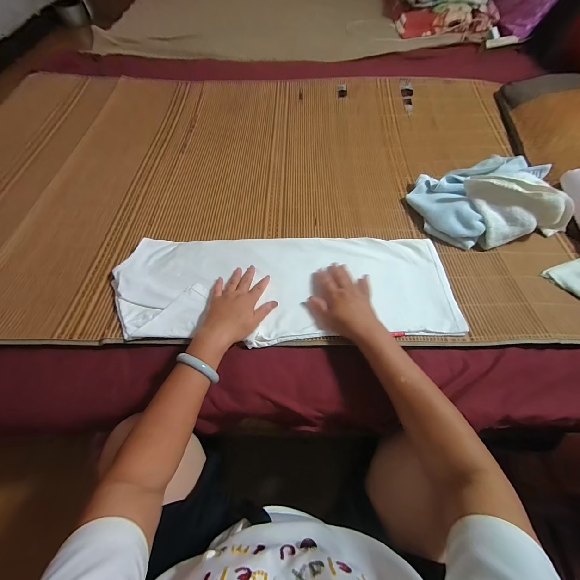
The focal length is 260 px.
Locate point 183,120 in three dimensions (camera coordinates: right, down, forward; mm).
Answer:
(-346, -549, 857)

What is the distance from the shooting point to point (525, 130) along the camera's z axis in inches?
31.65

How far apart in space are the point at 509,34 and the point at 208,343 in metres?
1.685

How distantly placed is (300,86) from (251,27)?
77.9cm

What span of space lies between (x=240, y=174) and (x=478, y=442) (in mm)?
759

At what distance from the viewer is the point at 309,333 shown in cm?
48.1

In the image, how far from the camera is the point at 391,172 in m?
0.764

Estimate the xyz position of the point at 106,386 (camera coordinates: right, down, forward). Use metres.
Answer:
(-0.316, 0.167, 0.455)

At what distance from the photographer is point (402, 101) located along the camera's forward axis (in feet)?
3.000

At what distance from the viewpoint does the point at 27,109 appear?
2.665ft

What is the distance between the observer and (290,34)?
52.59 inches

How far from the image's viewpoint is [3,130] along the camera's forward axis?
740 millimetres

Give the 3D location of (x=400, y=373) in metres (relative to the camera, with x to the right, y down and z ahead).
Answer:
(0.160, 0.122, 0.384)

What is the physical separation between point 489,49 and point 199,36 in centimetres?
128.4

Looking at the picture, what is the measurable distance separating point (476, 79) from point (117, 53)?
1.438 m

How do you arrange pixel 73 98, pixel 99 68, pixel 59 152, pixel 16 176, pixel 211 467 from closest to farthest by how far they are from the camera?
pixel 211 467
pixel 16 176
pixel 59 152
pixel 73 98
pixel 99 68

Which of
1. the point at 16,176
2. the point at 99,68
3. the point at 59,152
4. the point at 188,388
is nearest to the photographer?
the point at 188,388

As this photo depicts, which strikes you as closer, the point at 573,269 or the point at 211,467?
the point at 211,467

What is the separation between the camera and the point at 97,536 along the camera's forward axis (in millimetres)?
257

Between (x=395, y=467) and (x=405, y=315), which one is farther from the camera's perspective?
(x=405, y=315)

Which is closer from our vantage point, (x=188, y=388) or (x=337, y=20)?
(x=188, y=388)

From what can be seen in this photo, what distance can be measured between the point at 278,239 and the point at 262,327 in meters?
0.221

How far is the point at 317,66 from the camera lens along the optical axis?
103.2cm
